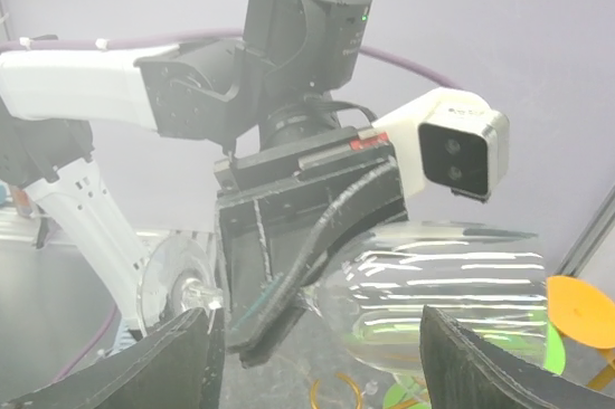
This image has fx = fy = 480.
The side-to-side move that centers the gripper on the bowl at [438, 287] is 4.9 centimeters to the right.
